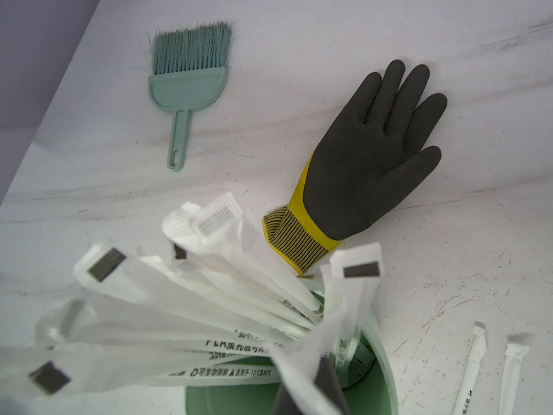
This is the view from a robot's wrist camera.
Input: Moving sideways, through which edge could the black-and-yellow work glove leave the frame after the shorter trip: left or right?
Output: right
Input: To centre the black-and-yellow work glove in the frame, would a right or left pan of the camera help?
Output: right
